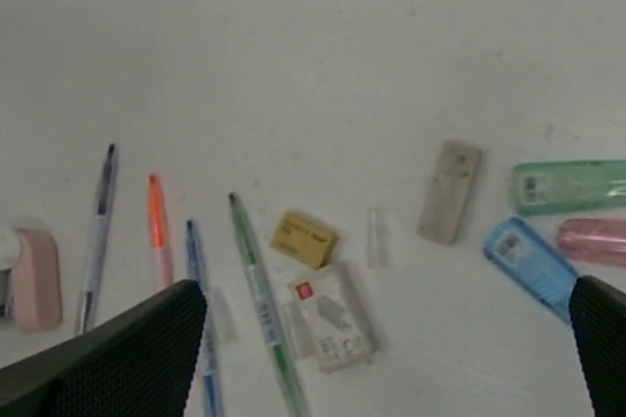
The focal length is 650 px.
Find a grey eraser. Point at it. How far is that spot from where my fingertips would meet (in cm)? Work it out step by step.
Where the fingertips would meet: pixel (386, 280), depth ≈ 14.9 cm
Grey eraser: pixel (449, 191), depth ≈ 34.5 cm
Ahead = object depth - fingertip depth = 34.5 - 14.9 = 19.6 cm
Right of the fingertips ≈ 3.2 cm
Down from the fingertips ≈ -2.4 cm
Distance = √(ahead² + right² + down²) = √(19.6² + 3.2² + (-2.4)²) = 20.0 cm
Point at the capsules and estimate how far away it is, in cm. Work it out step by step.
Location: (598, 184)
Opposite edges: (596, 159), (599, 208)
Span in pixels = √((599 - 596)² + (208 - 159)²) = 49 px
True span ≈ 2.5 cm
Distance from the camera = focal length × true span / span in pixels = 650 × 2.5 / 49 = 33.2 cm
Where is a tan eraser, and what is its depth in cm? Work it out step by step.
Location: (303, 238)
Opposite edges: (278, 224), (332, 254)
Span in pixels = √((332 - 278)² + (254 - 224)²) = 62 px
True span ≈ 3.6 cm
Distance from the camera = focal length × true span / span in pixels = 650 × 3.6 / 62 = 37.7 cm
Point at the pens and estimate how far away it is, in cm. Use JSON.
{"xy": [158, 233], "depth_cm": 39.4}
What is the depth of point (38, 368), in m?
0.093
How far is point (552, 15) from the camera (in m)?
0.346
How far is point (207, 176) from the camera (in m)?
0.391
